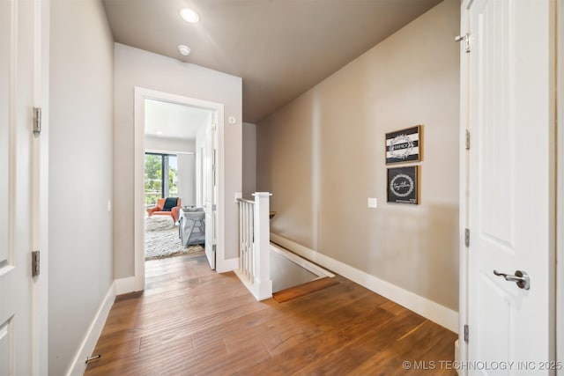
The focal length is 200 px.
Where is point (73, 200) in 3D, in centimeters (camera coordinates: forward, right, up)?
(122, -126, -7)

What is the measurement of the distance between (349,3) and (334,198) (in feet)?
6.92

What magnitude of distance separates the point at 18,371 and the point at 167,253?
317cm

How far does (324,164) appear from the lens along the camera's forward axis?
3.06m

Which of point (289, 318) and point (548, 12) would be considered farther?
point (289, 318)

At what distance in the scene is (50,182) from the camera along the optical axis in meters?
0.97

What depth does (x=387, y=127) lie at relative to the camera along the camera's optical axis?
2193 millimetres

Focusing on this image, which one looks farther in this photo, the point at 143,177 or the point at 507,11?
the point at 143,177

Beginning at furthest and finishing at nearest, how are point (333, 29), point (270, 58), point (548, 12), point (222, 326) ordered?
point (270, 58), point (333, 29), point (222, 326), point (548, 12)

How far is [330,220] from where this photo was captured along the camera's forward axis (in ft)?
9.70

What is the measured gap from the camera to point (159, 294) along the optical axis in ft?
7.32

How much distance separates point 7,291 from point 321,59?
10.1ft

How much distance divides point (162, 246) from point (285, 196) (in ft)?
8.61

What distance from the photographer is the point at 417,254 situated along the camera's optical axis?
6.38ft

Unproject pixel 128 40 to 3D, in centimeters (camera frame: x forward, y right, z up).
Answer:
(220, -168, 162)

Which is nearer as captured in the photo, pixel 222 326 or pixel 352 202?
pixel 222 326

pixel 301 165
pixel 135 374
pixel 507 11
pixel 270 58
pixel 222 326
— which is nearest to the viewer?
pixel 507 11

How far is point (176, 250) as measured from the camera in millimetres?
3738

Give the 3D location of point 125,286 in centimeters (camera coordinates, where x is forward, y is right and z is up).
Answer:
(225, -175, -110)

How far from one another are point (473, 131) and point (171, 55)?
3.07 m

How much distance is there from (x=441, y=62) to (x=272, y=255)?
3547 millimetres

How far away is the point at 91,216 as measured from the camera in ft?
4.99

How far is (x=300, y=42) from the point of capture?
227cm
